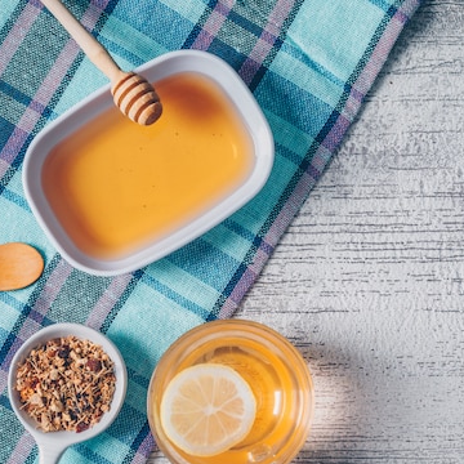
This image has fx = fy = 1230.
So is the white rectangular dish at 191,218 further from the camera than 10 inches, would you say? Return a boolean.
true
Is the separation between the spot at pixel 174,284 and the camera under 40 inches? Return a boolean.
true
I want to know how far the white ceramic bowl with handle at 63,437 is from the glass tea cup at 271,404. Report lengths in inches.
4.4 inches
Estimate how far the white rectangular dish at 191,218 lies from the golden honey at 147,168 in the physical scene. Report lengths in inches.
1.4 inches
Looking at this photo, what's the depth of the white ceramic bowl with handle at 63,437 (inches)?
25.7 inches
